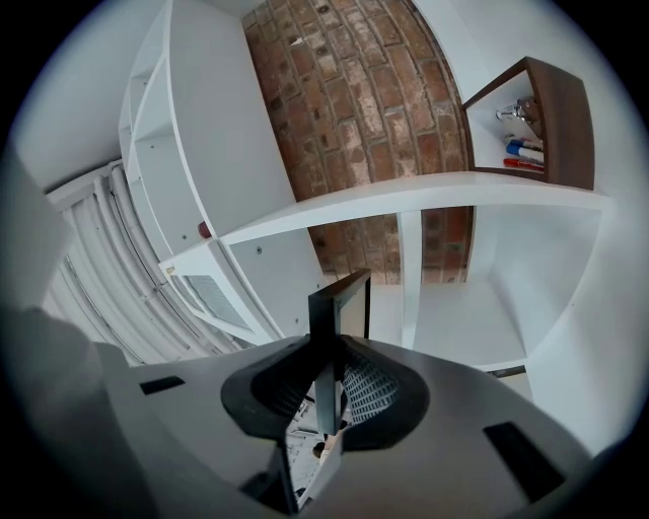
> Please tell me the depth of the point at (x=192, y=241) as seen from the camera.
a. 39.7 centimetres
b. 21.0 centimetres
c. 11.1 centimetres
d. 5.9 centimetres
a. 39.7 centimetres
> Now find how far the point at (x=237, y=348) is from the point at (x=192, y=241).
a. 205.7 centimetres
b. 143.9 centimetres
b. 143.9 centimetres
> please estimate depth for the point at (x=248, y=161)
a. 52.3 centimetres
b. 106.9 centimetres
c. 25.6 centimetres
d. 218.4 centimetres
c. 25.6 centimetres
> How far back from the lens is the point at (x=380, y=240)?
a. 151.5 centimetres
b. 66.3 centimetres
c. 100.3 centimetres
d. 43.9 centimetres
d. 43.9 centimetres
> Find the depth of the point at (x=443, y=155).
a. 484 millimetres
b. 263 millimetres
b. 263 millimetres
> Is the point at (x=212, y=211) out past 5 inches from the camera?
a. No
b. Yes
b. Yes
